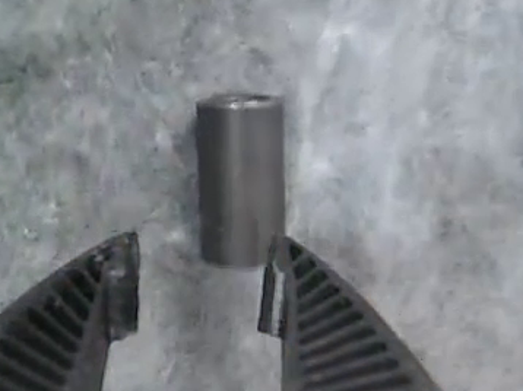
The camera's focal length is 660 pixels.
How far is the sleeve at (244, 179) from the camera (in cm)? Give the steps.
Actual size ≈ 1.9 cm
Edge pixels: (198, 180), (284, 179)
Apparent size = √((284 − 198)² + (180 − 179)²) = 86 px
Depth = focal length × actual size ÷ apparent size = 660 × 1.9 ÷ 86 = 14.6 cm
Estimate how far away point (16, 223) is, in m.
0.149
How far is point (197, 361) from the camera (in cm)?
16.1
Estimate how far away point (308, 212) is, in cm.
15.8
